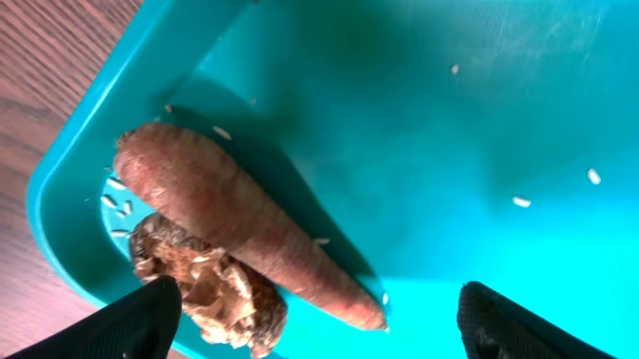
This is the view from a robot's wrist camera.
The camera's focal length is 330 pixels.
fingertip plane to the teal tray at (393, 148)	32 millimetres
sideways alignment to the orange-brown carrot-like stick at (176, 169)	39 millimetres to the left
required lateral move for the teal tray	right
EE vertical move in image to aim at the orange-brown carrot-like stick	up
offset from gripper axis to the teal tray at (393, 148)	25 millimetres to the right; 34 millimetres up
